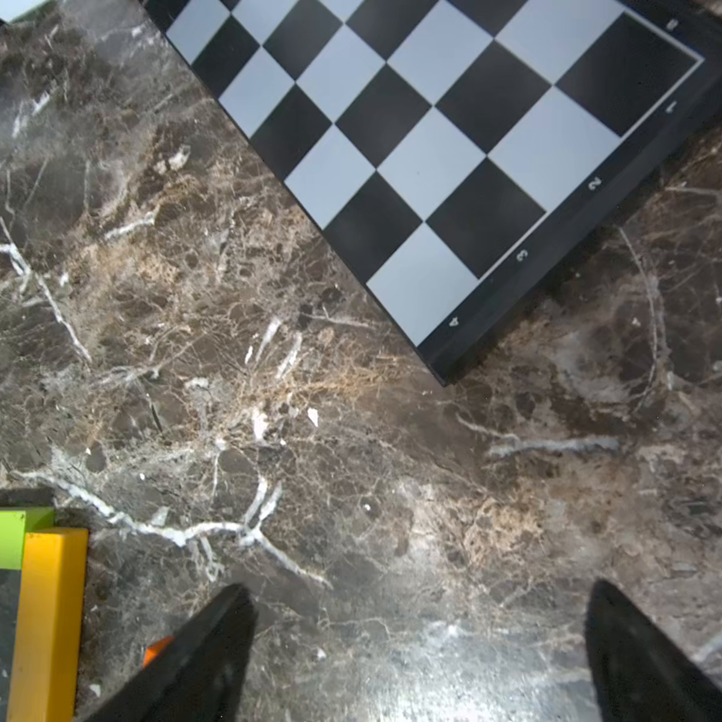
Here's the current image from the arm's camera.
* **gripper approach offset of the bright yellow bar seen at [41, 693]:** 51 mm
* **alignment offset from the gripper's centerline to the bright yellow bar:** Left by 190 mm, then down by 141 mm
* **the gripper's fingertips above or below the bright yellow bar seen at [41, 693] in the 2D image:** Above
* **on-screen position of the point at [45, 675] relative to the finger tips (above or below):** Below
